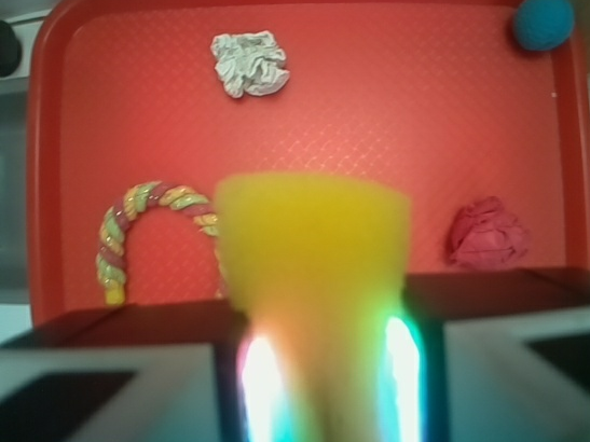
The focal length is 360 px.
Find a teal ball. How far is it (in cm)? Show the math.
Pixel: (545, 17)
Edge pixels: (513, 21), (574, 21)
Size in the image = 574 - 513 = 61 px
Actual size ≈ 4.1 cm
Depth = focal length * actual size / size in the image = 360 * 4.1 / 61 = 24.2 cm
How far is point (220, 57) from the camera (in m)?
0.236
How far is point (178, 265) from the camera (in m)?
0.251
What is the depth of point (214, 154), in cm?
25.5
